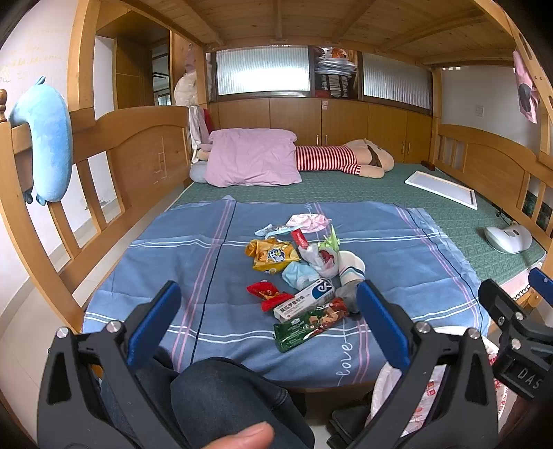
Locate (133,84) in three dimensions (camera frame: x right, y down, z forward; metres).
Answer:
(-1.677, -1.724, 1.824)

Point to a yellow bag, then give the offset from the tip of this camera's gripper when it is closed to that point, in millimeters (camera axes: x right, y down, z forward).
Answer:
[271, 255], offset (10, 43, 369)

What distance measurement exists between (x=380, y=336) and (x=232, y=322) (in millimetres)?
359

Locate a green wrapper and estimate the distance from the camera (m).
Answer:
(309, 325), 0.347 m

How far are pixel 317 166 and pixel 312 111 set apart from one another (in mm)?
524

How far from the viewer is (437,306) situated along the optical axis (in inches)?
13.61

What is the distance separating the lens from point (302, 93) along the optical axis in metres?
1.407

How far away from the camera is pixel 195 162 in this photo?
4.046ft

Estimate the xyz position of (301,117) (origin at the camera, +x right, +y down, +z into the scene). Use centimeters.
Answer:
(25.6, -79.0, 144.1)

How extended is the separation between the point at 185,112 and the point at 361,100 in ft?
4.287

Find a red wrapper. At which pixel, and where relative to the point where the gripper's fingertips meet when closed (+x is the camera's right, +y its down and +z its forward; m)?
(268, 294), offset (0.001, 0.115, 0.297)

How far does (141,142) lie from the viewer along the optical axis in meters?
0.709

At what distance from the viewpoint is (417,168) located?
138.4cm

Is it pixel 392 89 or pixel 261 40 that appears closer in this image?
pixel 261 40

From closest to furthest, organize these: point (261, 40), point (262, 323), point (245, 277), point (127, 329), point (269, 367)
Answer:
point (127, 329) → point (269, 367) → point (262, 323) → point (245, 277) → point (261, 40)

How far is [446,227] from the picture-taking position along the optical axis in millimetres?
634

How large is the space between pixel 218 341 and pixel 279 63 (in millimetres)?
1741

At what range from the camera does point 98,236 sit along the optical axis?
49.7 cm

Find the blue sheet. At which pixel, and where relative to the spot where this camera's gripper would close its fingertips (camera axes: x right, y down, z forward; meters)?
(173, 263), offset (-0.262, 0.077, 0.412)

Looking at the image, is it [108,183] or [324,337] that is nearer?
[324,337]

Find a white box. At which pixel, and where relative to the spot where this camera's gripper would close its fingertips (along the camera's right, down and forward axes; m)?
(304, 301), offset (0.074, 0.122, 0.269)

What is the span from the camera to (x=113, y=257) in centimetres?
58.4

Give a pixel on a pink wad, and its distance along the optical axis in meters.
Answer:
(309, 221), 0.639 meters
